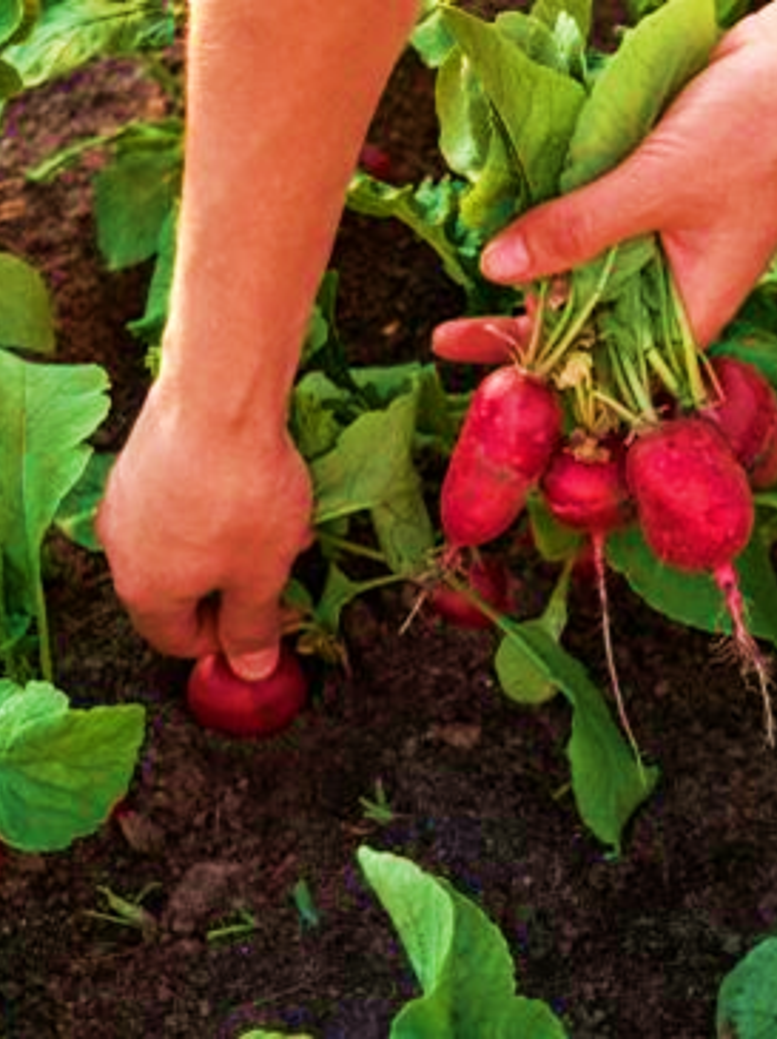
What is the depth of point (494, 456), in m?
2.090
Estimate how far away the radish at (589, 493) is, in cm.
212.7
